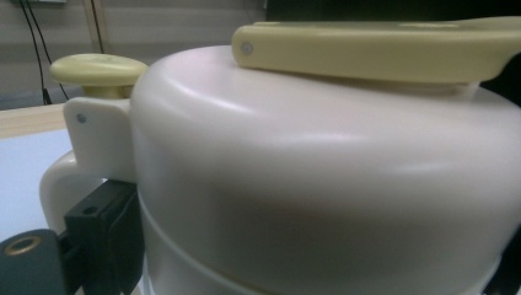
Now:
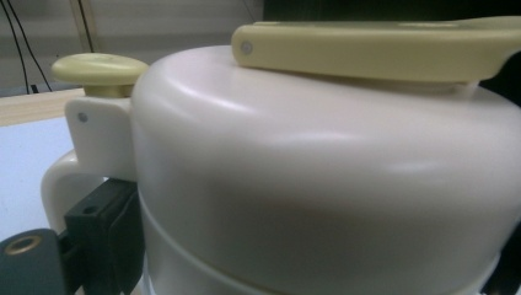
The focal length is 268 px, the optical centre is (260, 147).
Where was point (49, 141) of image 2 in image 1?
hidden
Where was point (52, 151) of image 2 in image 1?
hidden
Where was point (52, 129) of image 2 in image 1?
hidden
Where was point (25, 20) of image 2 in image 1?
[45, 28]
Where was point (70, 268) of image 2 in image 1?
on the gripper
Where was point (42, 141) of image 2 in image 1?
hidden
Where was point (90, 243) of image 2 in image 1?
on the gripper
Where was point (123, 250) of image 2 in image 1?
on the gripper
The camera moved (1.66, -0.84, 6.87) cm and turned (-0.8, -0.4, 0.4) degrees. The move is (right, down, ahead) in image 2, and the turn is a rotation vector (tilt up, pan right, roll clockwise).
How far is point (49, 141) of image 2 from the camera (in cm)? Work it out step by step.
In image 1: hidden, so can't triangulate
Estimated depth ~ 20.5 cm
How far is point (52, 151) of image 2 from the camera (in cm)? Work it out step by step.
In image 1: hidden, so can't triangulate
Estimated depth ~ 19.6 cm
